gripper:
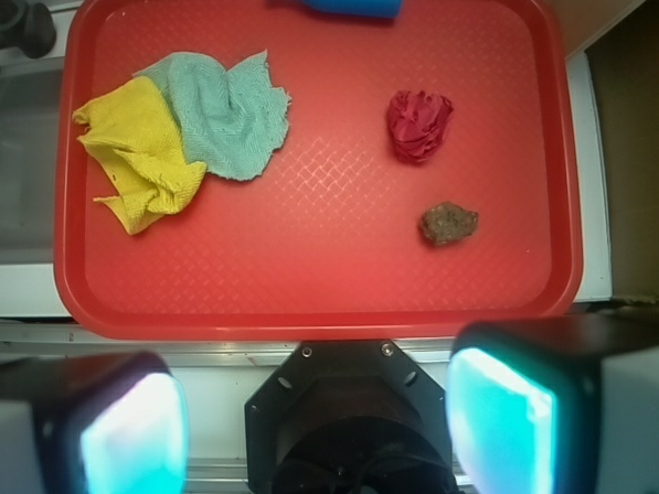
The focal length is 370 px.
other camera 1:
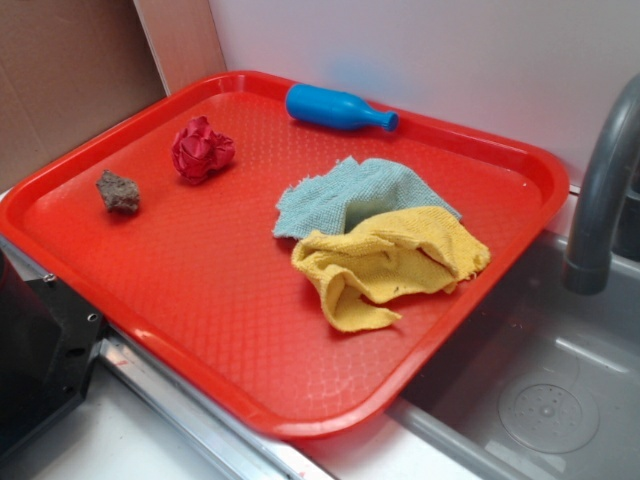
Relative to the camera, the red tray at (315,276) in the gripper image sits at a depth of 284 mm.
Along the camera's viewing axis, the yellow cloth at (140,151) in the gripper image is 250 mm out.
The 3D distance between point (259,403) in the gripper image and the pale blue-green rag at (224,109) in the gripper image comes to 219 mm.
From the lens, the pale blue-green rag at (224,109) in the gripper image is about 269 mm away.
